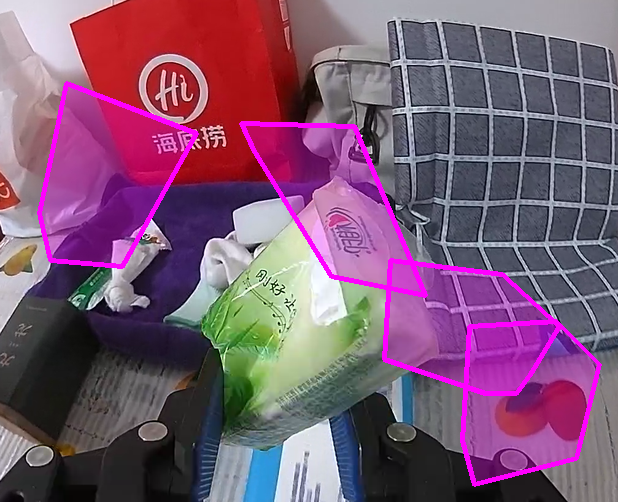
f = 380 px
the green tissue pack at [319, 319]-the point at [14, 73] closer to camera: The green tissue pack at [319, 319].
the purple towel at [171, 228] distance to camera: 16.9 in.
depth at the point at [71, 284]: 13.9 in.
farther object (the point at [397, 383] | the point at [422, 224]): The point at [422, 224].
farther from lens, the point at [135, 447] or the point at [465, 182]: The point at [465, 182].
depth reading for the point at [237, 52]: 13.4 in.
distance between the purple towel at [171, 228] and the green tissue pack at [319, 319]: 15.4 in.
